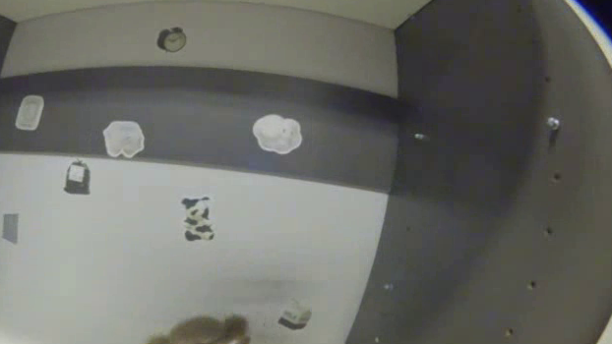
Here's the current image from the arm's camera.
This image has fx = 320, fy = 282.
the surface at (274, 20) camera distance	13 inches
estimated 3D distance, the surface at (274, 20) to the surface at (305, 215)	10 inches
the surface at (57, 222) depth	10 inches
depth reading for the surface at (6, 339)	6 inches
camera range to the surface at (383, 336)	10 inches
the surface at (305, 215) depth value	13 inches
